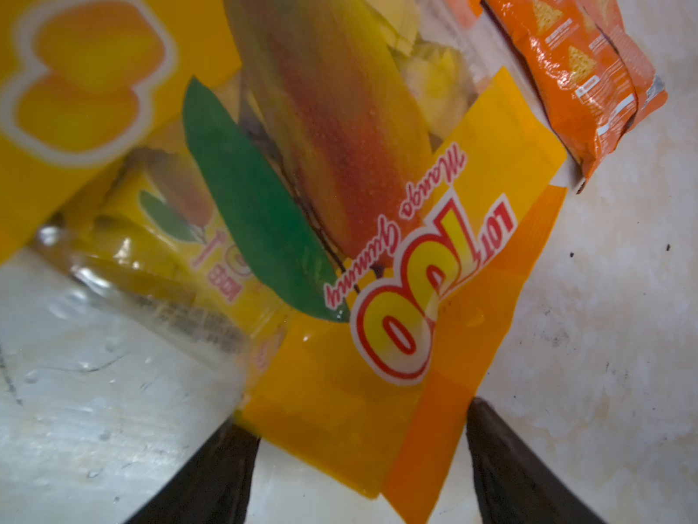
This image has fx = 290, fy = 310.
Guess how far the spot at pixel (x=189, y=352) is from the lens. (Unit: mm) Use a full sentence.
Answer: The z-distance from the camera to the spot at pixel (x=189, y=352) is 120 millimetres.
Of the spot at pixel (x=572, y=71) and the spot at pixel (x=277, y=506), which is a longer way from the camera? Use a full sentence.
Answer: Between the spot at pixel (x=572, y=71) and the spot at pixel (x=277, y=506), the more distant from the lens is the spot at pixel (x=572, y=71).
Say how far the spot at pixel (x=572, y=71) is from the spot at pixel (x=271, y=452). (Unit: mm) Use a full sentence.
Answer: In the real scene, the spot at pixel (x=572, y=71) and the spot at pixel (x=271, y=452) are separated by 247 millimetres, point to point.
Tell me how far into the scene the spot at pixel (x=634, y=138) sits, measured from the camera. (Unit: mm) Use a full sentence.
Answer: Looking through the camera, the spot at pixel (x=634, y=138) is about 223 millimetres away.
How far away does the spot at pixel (x=271, y=452) sit from the point where this was shot in mm? Use a full sentence.
Answer: The photo places the spot at pixel (x=271, y=452) at a depth of 129 millimetres.
what is distance of the spot at pixel (x=456, y=489) to the camera
(Unit: mm) Use a full sentence.
Answer: In camera coordinates, the spot at pixel (x=456, y=489) has a depth of 158 millimetres.
The spot at pixel (x=524, y=338) is how far from the camera in mm? Use a full sentence.
Answer: The depth of the spot at pixel (x=524, y=338) is 177 millimetres.
